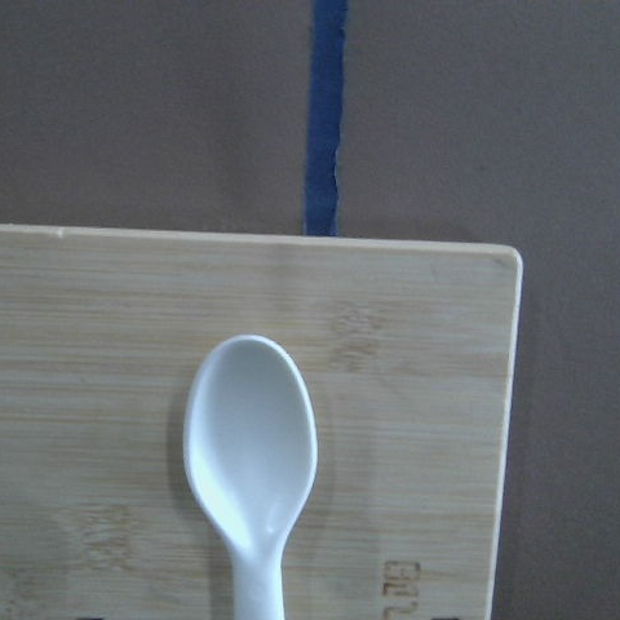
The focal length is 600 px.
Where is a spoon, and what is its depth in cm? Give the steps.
Position in the image: (249, 439)
Edge pixels: (186, 477), (314, 477)
Size in the image = 314 - 186 = 128 px
True size ~ 3.3 cm
Distance from the camera = focal length * true size / size in the image = 600 * 3.3 / 128 = 15.5 cm
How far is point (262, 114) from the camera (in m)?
0.16
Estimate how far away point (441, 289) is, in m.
0.16
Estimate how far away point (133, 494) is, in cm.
16.2
